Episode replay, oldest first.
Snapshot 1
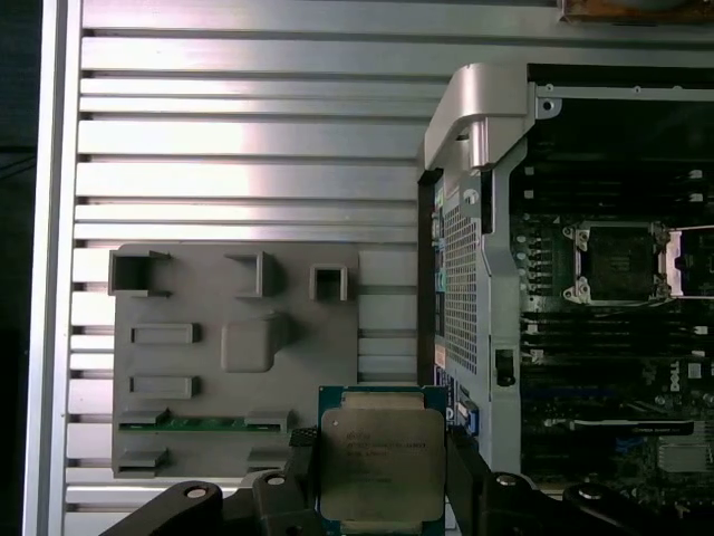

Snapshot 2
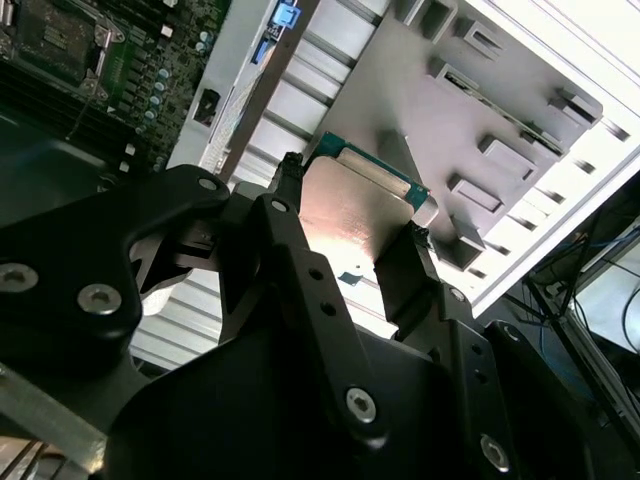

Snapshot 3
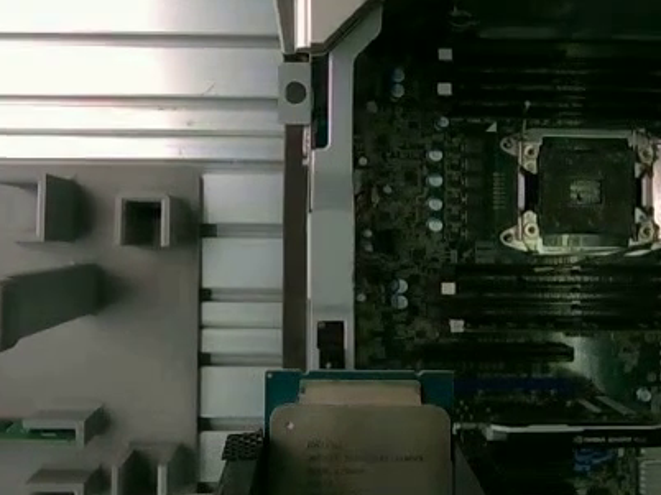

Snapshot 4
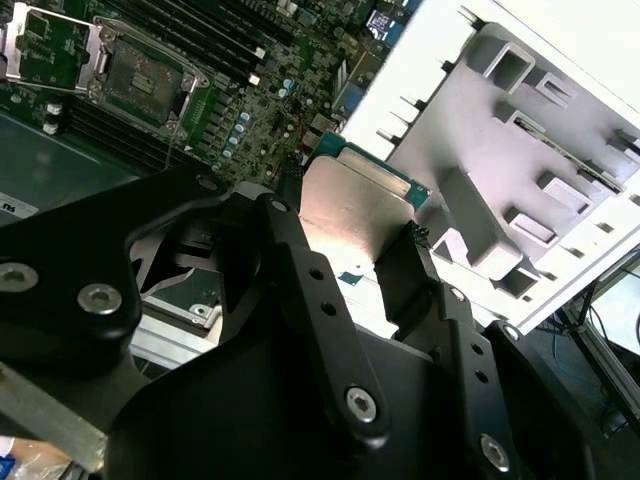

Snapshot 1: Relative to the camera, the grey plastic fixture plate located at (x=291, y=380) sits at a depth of 397 mm.
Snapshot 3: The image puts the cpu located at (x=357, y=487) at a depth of 154 mm.
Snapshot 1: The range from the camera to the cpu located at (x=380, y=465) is 150 mm.
